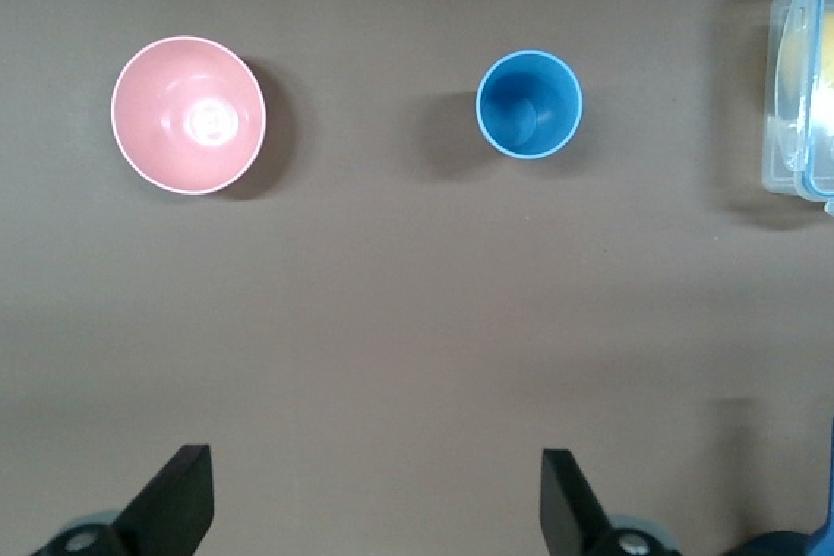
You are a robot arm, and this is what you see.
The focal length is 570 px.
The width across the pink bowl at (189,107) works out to 13.1 cm.
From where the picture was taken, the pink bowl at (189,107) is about 52.9 cm away.
